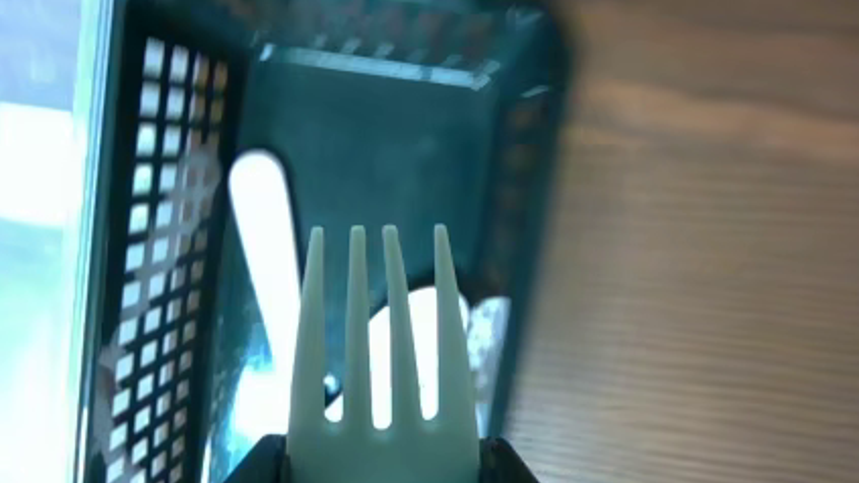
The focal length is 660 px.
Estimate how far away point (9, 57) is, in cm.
27.5
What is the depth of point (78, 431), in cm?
19.7
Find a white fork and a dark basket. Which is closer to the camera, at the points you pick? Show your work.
White fork: pixel (382, 481), depth: about 8.5 cm
Dark basket: pixel (301, 47), depth: about 25.1 cm
Comparison: 8.5 < 25.1
Closer: white fork
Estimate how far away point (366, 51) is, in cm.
24.7
